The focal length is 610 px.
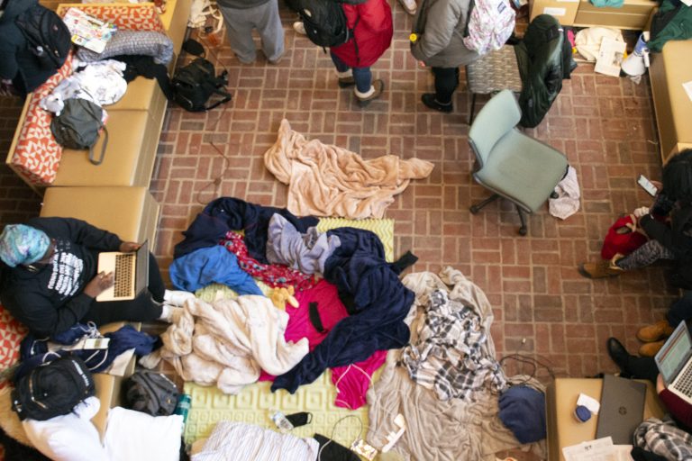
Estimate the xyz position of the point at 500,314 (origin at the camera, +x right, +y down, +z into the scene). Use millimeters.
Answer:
(1152, 628, 4543)

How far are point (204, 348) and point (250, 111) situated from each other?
224cm

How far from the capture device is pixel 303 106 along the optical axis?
5.44 meters

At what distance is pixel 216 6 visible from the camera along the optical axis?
5984mm

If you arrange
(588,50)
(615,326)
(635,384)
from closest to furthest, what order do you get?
1. (635,384)
2. (615,326)
3. (588,50)

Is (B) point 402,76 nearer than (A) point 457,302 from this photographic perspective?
No

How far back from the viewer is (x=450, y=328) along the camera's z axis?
434 cm

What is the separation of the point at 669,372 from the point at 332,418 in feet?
7.03

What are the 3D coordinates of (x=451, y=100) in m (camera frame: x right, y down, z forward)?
(0.93, -1.14, 5.35)

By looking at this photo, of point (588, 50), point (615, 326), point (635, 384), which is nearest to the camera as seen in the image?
point (635, 384)

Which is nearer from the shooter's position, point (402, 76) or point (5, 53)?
point (5, 53)

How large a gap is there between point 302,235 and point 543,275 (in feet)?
6.15

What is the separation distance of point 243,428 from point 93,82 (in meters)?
2.95

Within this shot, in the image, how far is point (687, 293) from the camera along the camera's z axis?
4000 millimetres

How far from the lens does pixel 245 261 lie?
466cm

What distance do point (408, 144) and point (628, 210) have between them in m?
1.84

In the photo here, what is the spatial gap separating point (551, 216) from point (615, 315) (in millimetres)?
894

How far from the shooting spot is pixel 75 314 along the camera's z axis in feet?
12.9

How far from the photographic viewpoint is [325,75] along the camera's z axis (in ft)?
18.3

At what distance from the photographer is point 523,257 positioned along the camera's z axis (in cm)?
473

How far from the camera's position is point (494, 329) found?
450 centimetres

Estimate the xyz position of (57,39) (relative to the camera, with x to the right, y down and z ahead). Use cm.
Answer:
(-219, -145, 461)

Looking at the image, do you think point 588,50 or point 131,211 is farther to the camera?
point 588,50
